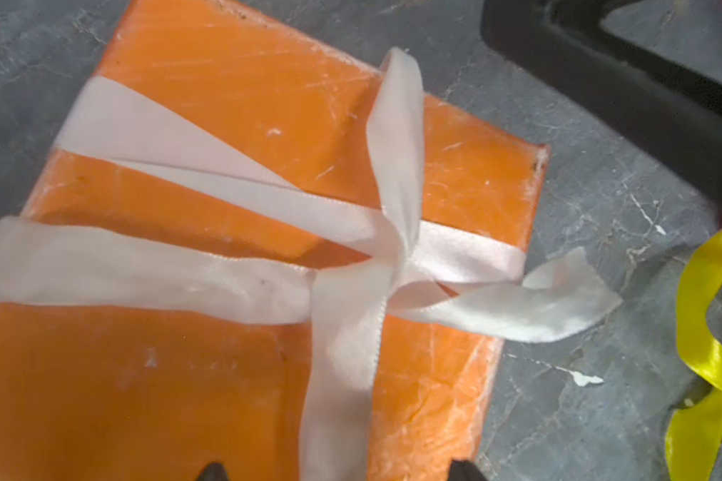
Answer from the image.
> If I crop a thin strip at a time from the left side, which of the orange cube at pixel <100, 406> or the yellow ribbon at pixel <695, 295> stays in the picture longer?
The yellow ribbon
> Looking from the camera, where would a wedge on the yellow ribbon at pixel <695, 295> stop it from drifting sideways into the orange cube at pixel <100, 406>, right or left?
Left
